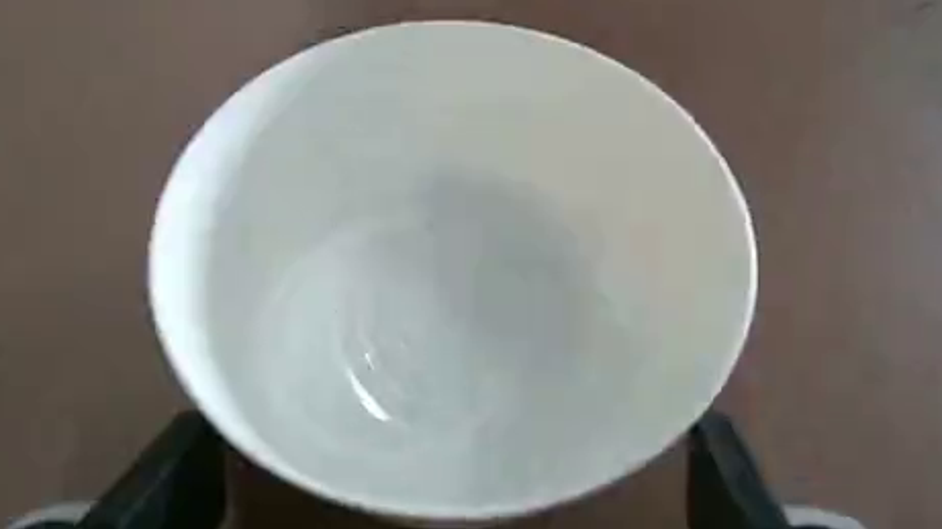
Operator: Grasp planning: width of the white bowl (centimeters)?
Robot: 10.8 centimetres
Operator: Tell me the distance from the viewpoint to the white bowl. In centimeters, please.
Robot: 18.2 centimetres
